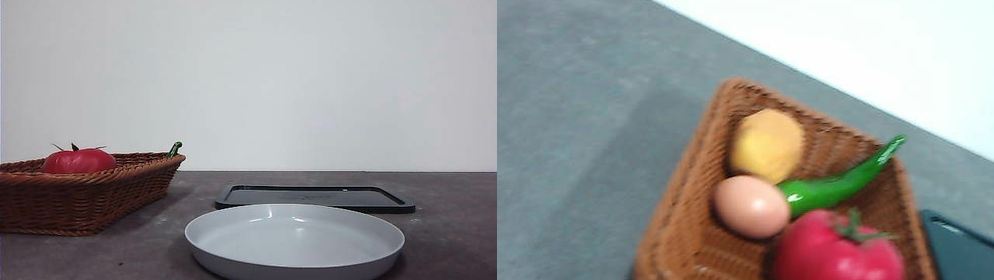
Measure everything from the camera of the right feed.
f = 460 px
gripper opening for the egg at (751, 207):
5.7 cm
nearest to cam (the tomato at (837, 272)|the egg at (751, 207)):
the tomato
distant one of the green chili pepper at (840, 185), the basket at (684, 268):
the green chili pepper
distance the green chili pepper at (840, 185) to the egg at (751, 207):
11.8 cm
